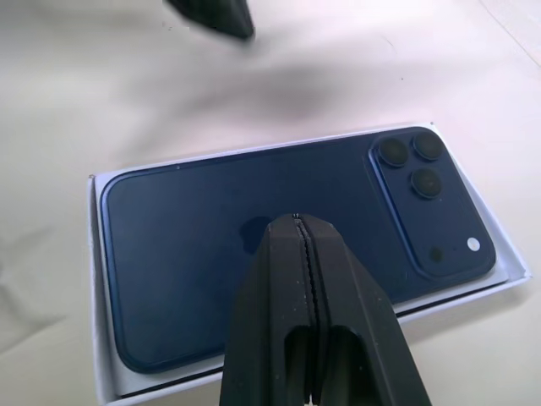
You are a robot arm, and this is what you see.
- the spot at (420,83) distance to camera: 219mm
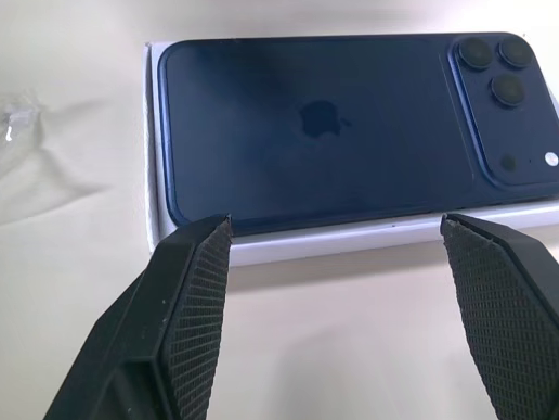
- the phone located at (327,129) distance to camera: 153mm
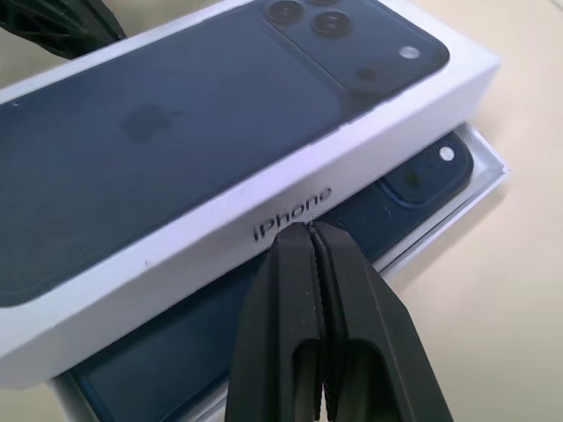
- the box located at (484,181) distance to camera: 145mm
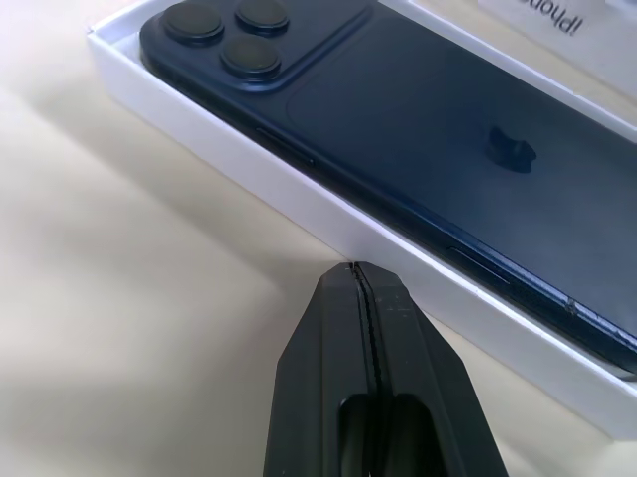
- the shallow white box located at (299,214) distance to camera: 99mm
